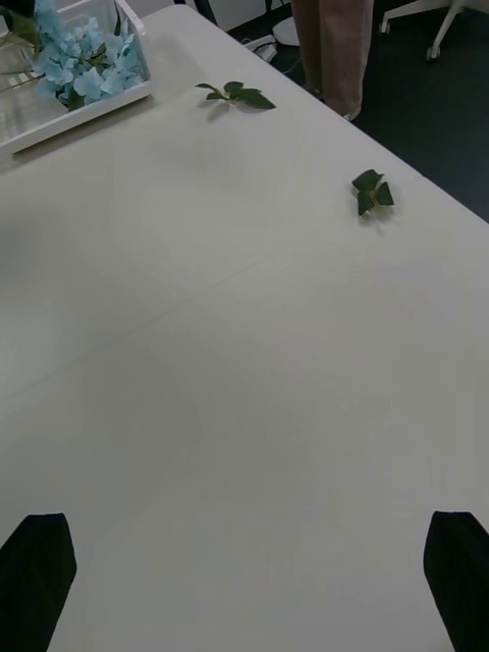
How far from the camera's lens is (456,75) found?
1.90 meters

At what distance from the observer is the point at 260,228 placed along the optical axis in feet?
1.85

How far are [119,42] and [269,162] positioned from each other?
1.391 feet

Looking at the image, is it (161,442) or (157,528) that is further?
(161,442)

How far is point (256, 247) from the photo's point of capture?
547 millimetres

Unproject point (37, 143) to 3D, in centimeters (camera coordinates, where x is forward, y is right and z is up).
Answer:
(79.5, -40.5, 37.0)

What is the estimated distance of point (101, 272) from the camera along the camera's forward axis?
57.7 cm

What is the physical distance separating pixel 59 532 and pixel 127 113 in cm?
85.9

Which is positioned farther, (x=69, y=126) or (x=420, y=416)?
(x=69, y=126)

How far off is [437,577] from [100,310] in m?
0.51

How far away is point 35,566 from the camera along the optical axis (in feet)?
0.28

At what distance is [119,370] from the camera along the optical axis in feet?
1.59

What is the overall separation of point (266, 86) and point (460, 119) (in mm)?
1430

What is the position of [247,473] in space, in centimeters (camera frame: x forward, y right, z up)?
(39.8, 0.8, -14.5)

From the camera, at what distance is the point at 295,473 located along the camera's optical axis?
390 mm

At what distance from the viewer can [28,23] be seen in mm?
710

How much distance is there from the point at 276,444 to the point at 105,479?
0.18m

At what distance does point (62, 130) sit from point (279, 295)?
580mm

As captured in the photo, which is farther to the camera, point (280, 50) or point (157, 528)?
point (280, 50)

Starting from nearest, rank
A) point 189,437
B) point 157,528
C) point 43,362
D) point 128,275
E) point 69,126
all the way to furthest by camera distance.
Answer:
point 157,528, point 189,437, point 43,362, point 128,275, point 69,126

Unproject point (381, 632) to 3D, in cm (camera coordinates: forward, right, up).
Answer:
(31.6, 11.3, -24.4)

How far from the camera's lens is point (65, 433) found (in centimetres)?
45.6

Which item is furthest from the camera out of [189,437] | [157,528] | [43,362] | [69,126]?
[69,126]
